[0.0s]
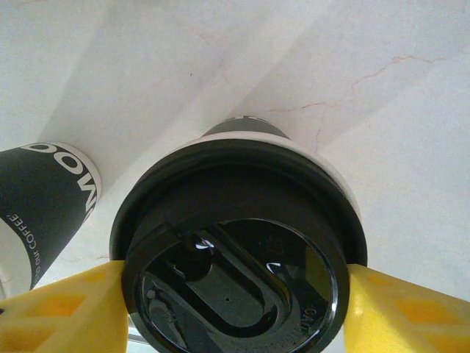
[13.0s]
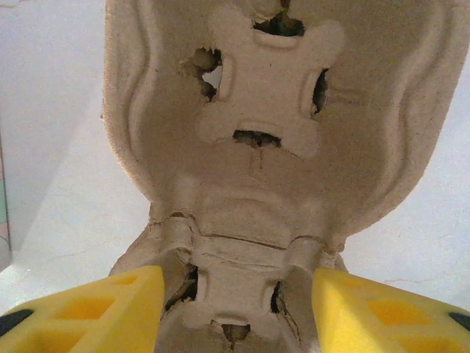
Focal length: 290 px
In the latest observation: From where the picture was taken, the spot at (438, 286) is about 19.6 centimetres away.
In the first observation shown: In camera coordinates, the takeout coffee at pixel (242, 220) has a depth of 7.9 centimetres.
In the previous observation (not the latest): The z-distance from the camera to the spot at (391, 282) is 7.8 centimetres.
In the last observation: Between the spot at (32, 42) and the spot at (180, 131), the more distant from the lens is the spot at (32, 42).
